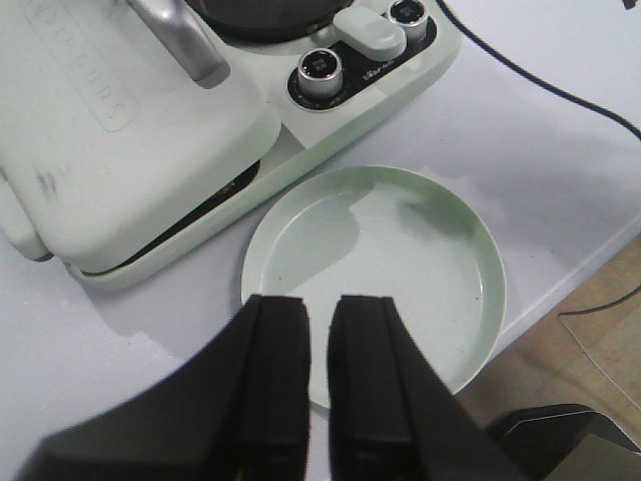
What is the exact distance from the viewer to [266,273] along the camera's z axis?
367 mm

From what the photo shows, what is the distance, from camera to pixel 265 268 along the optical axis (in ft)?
1.208

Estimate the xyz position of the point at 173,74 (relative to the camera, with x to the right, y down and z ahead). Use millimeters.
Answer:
(-93, -91, 313)

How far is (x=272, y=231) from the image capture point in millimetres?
375

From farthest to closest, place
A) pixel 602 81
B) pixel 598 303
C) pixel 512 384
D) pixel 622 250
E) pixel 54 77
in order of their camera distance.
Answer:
pixel 598 303 > pixel 512 384 > pixel 602 81 > pixel 622 250 > pixel 54 77

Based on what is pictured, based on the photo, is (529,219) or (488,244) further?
(529,219)

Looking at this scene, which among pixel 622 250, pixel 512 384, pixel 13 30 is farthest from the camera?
pixel 512 384

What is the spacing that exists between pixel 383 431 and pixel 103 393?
1.079 feet

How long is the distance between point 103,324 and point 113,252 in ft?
0.310

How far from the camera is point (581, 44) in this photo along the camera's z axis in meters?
0.458

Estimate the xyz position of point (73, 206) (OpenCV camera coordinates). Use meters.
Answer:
(-0.146, -0.007, 0.291)

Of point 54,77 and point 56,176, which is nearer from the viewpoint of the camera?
point 56,176

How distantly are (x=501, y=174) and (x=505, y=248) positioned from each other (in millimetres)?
65

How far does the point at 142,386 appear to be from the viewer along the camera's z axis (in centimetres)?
34.3

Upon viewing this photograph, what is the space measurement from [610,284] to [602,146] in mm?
942

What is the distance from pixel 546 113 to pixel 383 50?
0.181 metres

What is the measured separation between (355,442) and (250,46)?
373mm

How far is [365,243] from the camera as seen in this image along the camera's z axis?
1.234ft

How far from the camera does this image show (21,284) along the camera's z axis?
15.00 inches

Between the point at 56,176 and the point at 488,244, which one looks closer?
the point at 56,176

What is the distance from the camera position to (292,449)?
0.069 m

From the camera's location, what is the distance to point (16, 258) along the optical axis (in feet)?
1.283

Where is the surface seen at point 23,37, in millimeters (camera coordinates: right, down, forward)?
(-207, -126, 344)
